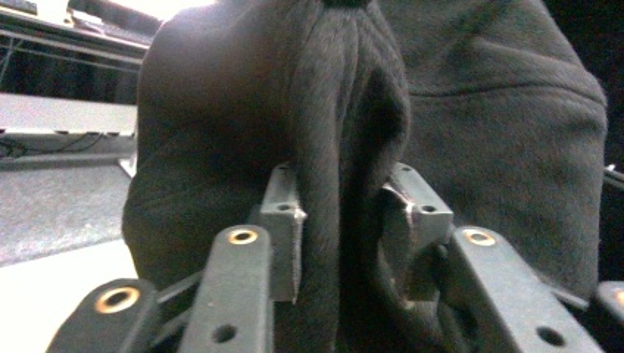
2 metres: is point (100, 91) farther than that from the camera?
no
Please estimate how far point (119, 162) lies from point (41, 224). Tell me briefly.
Best guess: 0.66 metres.
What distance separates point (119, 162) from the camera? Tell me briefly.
Roughly 1.79 metres from the viewpoint.
